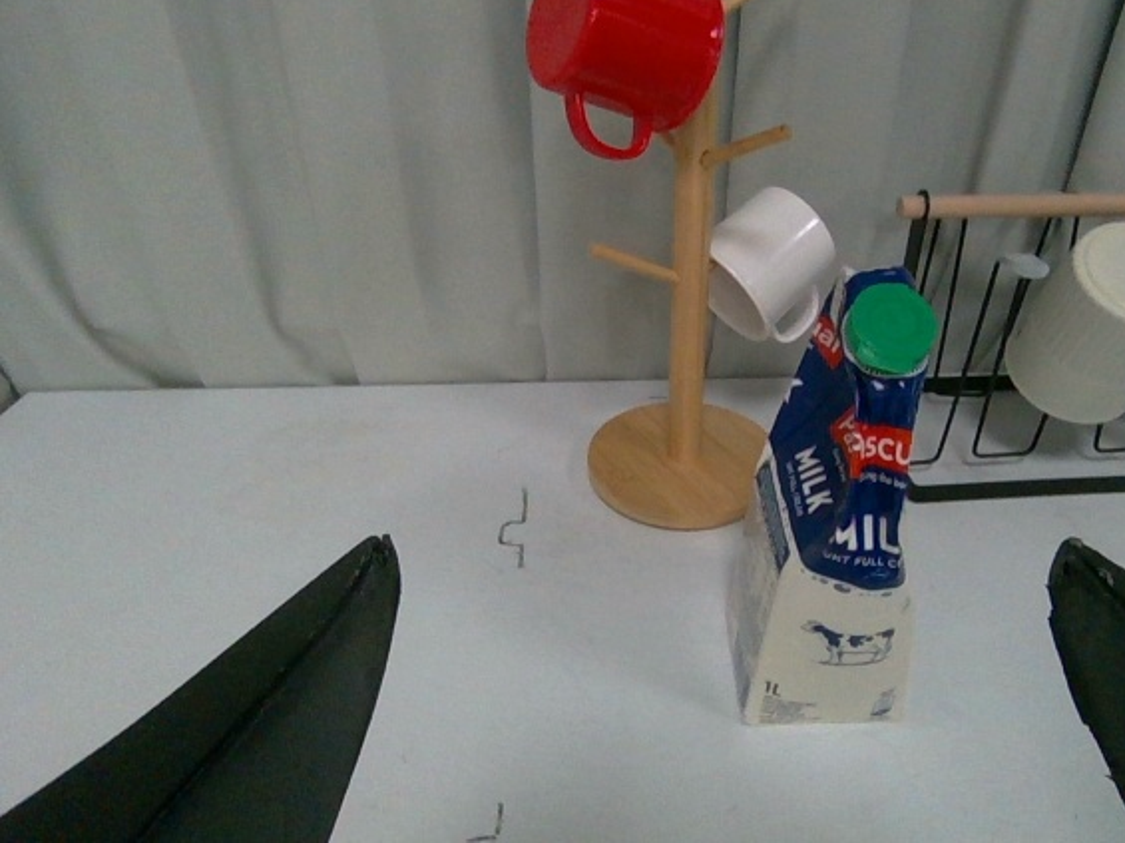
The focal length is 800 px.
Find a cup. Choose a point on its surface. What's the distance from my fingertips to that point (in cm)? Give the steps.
Where the fingertips would meet: at (707, 544), depth ≈ 10.2 cm
Cup: at (626, 34), depth ≈ 33.3 cm
Ahead = object depth - fingertip depth = 33.3 - 10.2 = 23.1 cm
Right of the fingertips ≈ -1.4 cm
Down from the fingertips ≈ -16.5 cm
Total distance = √(ahead² + right² + down²) = √(23.1² + (-1.4)² + (-16.5)²) = 28.4 cm
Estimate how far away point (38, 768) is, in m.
0.346
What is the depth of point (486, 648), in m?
0.402
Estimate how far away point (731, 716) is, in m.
0.368
